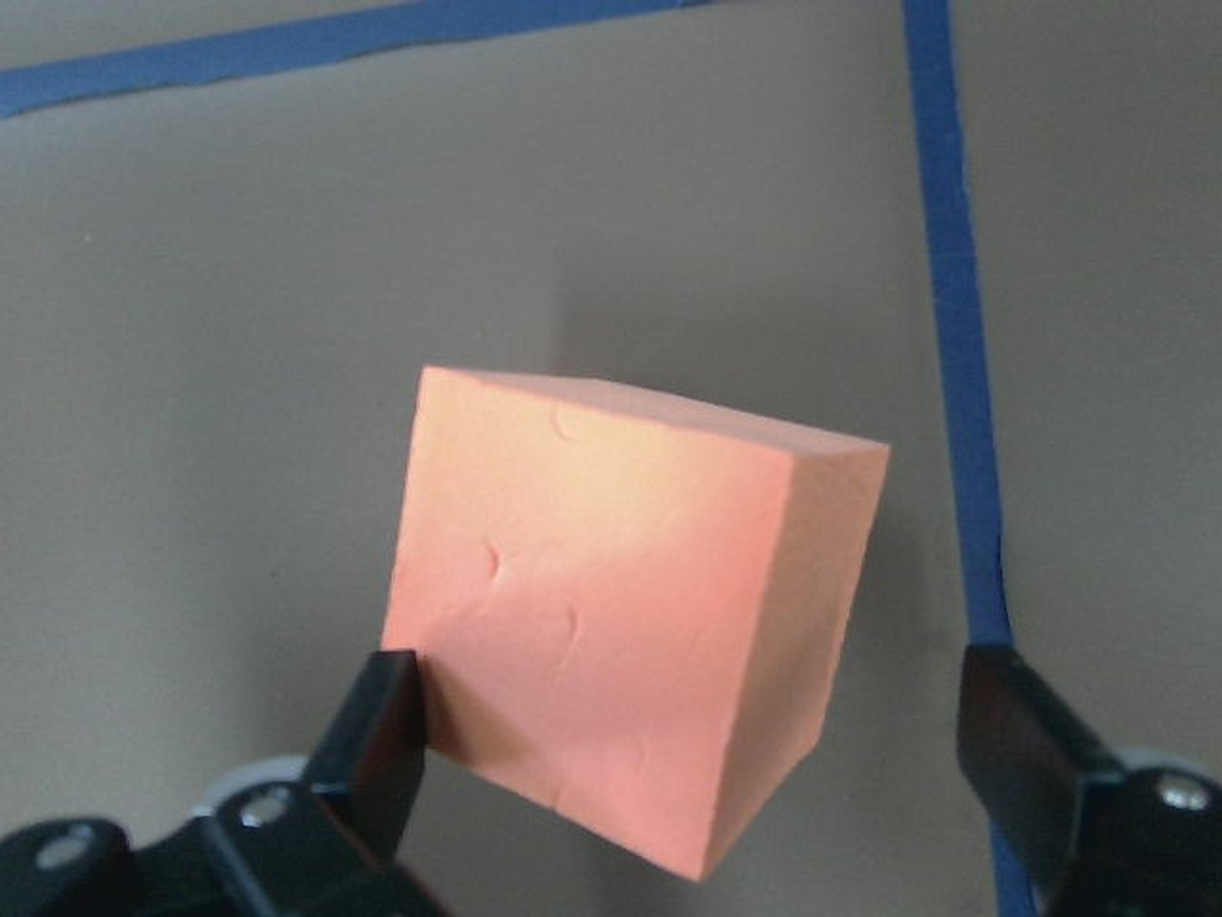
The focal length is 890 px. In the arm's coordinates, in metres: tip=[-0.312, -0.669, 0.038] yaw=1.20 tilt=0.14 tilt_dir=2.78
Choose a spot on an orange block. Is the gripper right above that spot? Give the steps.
Orange block: pixel (631, 639)
Going straight down, the gripper lands at: (691, 672)
Offset right in the picture ≈ -0.010 m
Offset up in the picture ≈ 0.014 m
Picture right, in the arm's axes = (cos(yaw), sin(yaw)) = (cos(1.20), sin(1.20)) = (0.362, 0.932)
Picture up, in the arm's axes = (-sin(yaw), cos(yaw)) = (-0.932, 0.362)
Move = offset right × picture right + offset up × picture up = -0.010 × (0.362, 0.932) + 0.014 × (-0.932, 0.362) = (-0.017, -0.004) m
Target = tip + move = (-0.312, -0.669) + (-0.017, -0.004) = (-0.329, -0.673) m
Distance to move = √((-0.017)² + (-0.004)²) = 0.017 m
Lined up (within 0.02 m)? 0.017 < 0.02, so yes
